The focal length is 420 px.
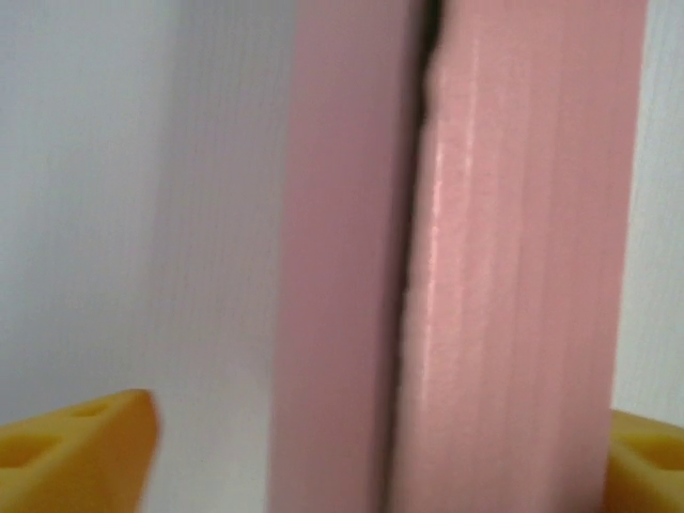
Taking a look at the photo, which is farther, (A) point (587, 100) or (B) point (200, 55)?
(B) point (200, 55)

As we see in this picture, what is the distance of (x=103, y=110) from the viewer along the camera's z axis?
0.166 meters

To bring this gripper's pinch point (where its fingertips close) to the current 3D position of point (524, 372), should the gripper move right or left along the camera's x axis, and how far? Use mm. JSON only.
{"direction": "right", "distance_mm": 24}

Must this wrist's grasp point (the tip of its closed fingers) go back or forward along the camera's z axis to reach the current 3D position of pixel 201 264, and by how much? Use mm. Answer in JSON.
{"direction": "forward", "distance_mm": 72}

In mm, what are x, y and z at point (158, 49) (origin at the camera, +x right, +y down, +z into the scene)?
(-71, -81, 163)

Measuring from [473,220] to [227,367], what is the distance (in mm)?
137

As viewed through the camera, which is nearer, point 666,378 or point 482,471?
point 482,471

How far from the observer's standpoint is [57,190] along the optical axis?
6.62 inches

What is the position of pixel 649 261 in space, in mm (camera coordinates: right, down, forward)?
(116, 2, 154)

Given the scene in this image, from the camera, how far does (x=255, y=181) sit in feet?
0.533

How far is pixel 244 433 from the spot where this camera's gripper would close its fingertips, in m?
0.091

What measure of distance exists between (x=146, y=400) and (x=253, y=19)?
0.464ft

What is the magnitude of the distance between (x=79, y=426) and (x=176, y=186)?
0.364 ft

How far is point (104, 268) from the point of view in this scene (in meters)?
0.168

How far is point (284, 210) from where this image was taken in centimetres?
16.2

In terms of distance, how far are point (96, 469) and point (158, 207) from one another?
0.113m

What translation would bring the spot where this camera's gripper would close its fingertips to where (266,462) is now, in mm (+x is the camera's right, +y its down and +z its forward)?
(-31, 48, 74)

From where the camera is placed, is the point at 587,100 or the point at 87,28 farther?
the point at 87,28

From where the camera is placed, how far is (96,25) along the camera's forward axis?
0.165m

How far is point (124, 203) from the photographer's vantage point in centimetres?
16.7

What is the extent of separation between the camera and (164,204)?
16.5 centimetres

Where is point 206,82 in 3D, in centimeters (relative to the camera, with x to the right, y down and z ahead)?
(-5.1, -6.8, 16.2)

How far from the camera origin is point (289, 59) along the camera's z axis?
0.525 feet

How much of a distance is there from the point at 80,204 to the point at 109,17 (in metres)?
0.075
